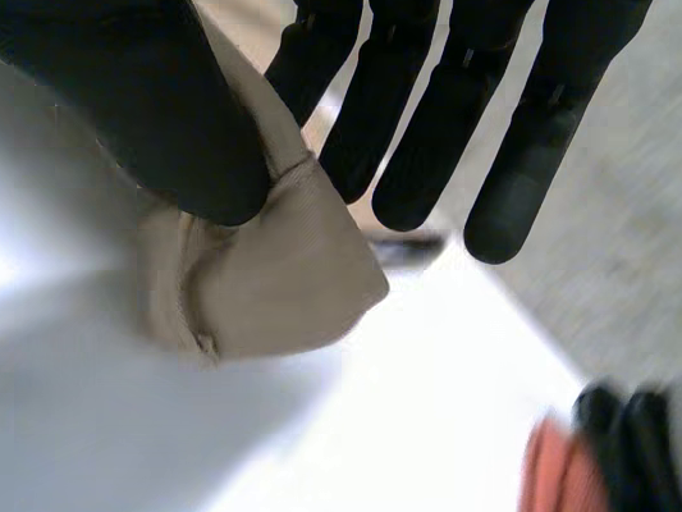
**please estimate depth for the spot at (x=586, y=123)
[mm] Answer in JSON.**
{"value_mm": 510}

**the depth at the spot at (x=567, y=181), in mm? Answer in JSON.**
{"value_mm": 527}

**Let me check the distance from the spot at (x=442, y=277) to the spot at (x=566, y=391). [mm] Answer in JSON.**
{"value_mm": 177}

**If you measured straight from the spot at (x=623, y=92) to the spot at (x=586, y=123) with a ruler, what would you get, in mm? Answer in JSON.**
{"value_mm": 43}

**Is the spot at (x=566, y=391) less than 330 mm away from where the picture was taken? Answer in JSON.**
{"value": false}

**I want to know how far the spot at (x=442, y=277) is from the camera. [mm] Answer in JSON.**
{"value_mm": 509}

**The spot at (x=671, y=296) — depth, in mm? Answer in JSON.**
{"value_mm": 509}

